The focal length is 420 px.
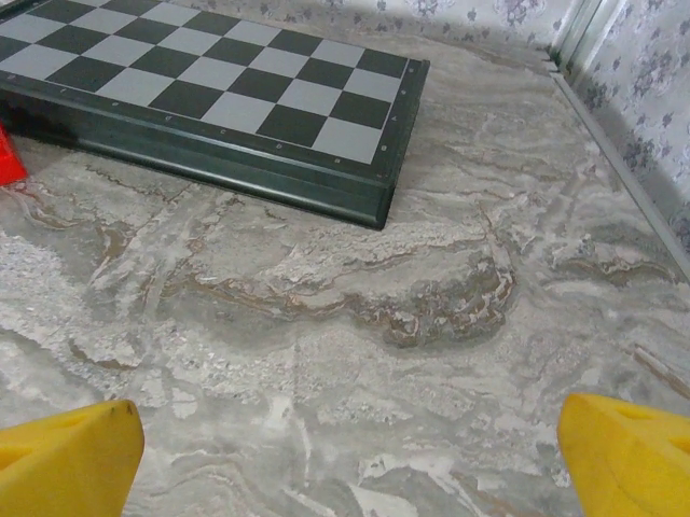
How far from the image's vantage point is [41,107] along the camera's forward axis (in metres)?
0.288

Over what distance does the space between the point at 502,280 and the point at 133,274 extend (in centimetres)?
23.2

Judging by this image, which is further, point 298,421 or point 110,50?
point 110,50

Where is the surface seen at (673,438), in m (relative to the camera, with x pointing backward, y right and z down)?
(-0.070, 0.055, 0.030)

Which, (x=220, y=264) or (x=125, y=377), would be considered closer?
(x=125, y=377)

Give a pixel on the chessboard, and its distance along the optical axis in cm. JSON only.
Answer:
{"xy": [216, 97], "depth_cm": 30.3}

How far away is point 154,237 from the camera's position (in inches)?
10.56

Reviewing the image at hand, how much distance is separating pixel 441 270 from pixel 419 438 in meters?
0.110

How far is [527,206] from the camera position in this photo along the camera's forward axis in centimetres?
32.9

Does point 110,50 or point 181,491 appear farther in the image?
point 110,50

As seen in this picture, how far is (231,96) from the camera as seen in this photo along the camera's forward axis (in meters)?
0.305

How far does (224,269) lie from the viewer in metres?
0.259

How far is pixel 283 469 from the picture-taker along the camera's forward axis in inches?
7.59

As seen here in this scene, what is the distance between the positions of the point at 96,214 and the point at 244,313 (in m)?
0.126

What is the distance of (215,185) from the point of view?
0.303m

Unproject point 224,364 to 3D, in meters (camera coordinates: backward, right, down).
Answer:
(-0.221, -0.064, 0.056)

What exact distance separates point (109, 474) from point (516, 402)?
202 mm

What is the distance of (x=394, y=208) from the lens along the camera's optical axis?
12.19 inches
